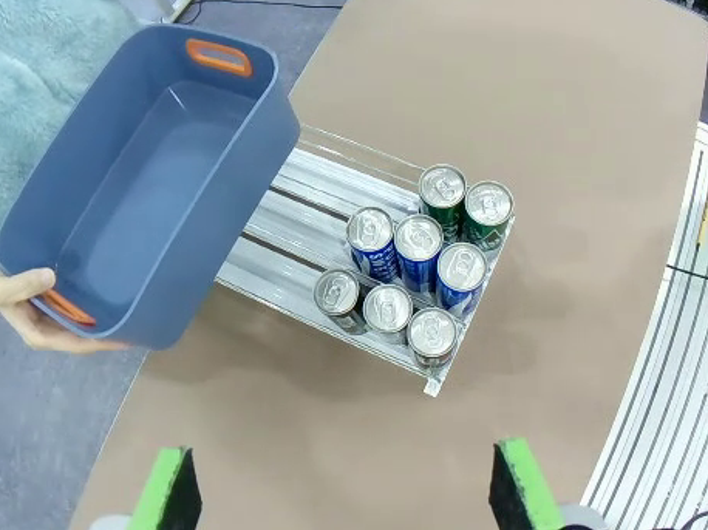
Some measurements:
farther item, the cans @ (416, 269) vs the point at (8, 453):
The point at (8, 453).
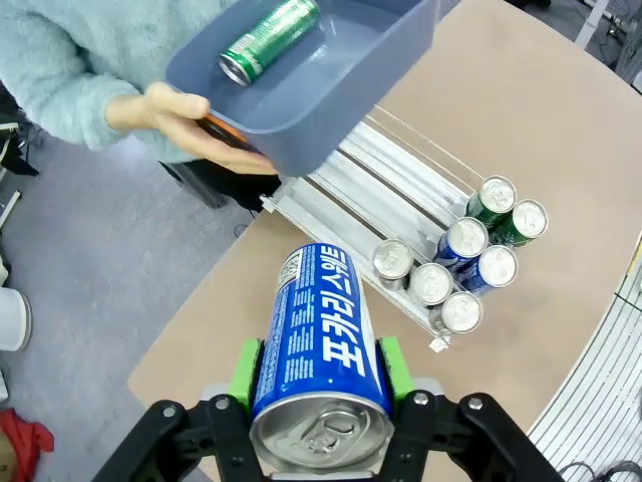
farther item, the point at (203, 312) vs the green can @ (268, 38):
The point at (203, 312).
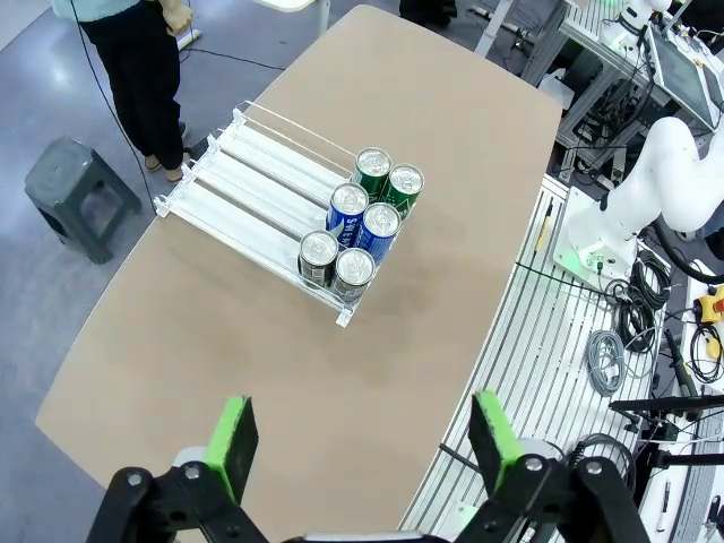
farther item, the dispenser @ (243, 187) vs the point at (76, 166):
The point at (76, 166).
